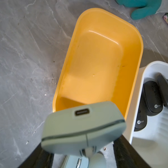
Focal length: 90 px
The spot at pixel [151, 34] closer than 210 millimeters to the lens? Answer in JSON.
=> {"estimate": false}
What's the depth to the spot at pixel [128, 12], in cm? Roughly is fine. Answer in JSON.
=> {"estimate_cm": 28}
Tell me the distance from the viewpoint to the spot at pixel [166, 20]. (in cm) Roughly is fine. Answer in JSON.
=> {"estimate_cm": 32}
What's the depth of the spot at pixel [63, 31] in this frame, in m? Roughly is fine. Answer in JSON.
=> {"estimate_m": 0.24}
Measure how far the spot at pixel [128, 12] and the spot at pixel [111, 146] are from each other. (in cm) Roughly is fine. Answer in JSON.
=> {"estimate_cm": 38}
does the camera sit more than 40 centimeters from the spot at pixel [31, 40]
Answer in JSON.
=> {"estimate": false}
